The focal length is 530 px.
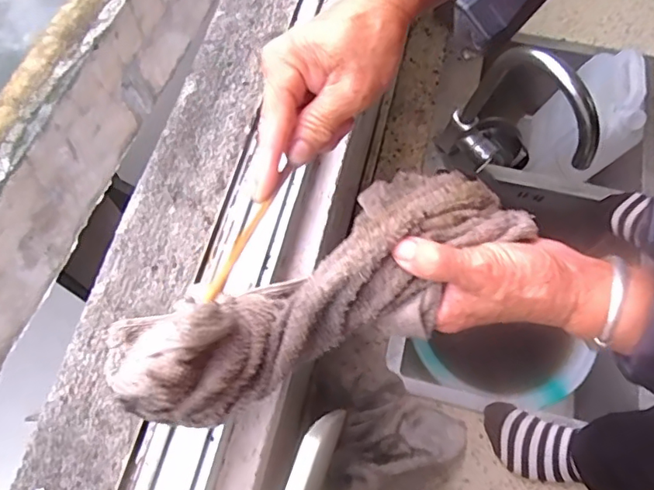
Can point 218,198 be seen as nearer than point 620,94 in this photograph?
Yes

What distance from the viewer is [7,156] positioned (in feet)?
6.841

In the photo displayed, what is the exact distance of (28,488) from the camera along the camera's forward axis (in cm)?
41.0

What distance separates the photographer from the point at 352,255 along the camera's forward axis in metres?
0.314

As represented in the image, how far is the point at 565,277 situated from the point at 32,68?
2.543m

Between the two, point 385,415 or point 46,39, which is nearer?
point 385,415

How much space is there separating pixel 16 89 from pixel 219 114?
2.132 metres

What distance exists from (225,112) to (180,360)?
0.342 m

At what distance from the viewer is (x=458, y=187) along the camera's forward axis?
0.337m

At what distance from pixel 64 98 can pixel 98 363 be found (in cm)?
204.8

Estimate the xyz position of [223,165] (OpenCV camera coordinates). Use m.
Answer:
(-0.102, -0.078, 0.519)

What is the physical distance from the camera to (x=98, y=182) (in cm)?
264.7

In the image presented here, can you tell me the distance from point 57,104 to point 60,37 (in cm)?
57.4

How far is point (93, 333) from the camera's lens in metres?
0.457

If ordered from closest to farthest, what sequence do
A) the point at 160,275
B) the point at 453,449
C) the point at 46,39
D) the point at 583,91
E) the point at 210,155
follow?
the point at 160,275 → the point at 210,155 → the point at 583,91 → the point at 453,449 → the point at 46,39

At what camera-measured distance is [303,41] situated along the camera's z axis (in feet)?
0.942

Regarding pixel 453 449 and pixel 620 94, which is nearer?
pixel 453 449

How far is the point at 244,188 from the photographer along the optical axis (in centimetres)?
50.7

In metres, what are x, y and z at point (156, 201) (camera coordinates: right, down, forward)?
(-0.165, -0.042, 0.509)

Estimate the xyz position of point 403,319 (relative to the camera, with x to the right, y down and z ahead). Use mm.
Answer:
(47, 46, 335)

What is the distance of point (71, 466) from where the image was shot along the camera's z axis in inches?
16.26

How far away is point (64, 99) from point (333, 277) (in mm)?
2234

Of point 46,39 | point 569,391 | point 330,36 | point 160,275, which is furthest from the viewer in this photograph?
point 46,39
